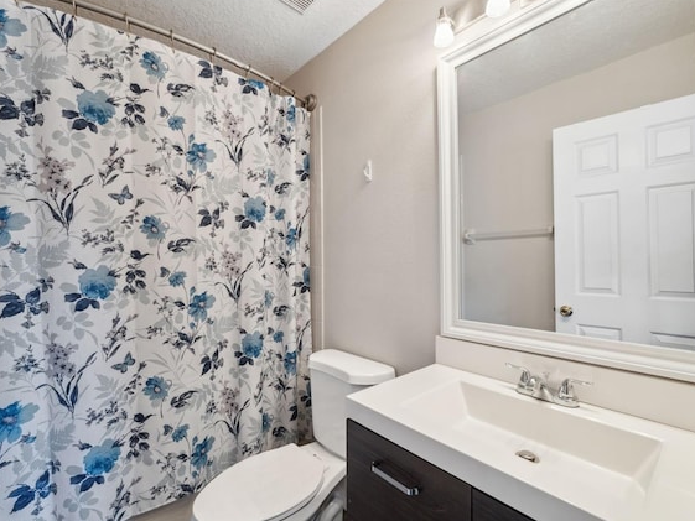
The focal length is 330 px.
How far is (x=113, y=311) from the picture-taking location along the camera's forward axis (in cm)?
120

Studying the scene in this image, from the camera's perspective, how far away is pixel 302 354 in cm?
179

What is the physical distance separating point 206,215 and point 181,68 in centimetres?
61

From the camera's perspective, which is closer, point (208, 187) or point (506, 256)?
point (506, 256)

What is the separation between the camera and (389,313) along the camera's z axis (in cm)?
139

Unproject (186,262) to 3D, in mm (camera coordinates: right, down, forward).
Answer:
(-670, 10, 1369)

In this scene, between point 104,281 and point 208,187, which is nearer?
point 104,281

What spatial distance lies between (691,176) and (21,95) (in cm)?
185

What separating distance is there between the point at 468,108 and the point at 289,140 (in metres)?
0.95

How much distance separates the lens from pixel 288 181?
1716 millimetres

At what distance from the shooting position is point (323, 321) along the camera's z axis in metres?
1.78

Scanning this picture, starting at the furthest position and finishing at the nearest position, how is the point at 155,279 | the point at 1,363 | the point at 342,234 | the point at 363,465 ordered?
the point at 342,234
the point at 155,279
the point at 1,363
the point at 363,465

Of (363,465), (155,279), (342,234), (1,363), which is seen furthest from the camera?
(342,234)

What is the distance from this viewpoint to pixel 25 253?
3.41 ft

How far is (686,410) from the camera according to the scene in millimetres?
696

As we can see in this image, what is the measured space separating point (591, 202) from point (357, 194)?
3.03 feet

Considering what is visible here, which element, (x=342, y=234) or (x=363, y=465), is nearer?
(x=363, y=465)

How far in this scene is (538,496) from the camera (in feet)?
1.72

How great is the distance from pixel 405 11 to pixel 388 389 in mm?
1403

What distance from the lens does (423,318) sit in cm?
125

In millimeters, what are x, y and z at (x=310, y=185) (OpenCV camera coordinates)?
(-207, -426, 1835)

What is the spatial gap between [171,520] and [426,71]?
82.5 inches

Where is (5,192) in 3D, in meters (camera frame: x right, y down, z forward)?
(-1.05, -0.21, 1.02)
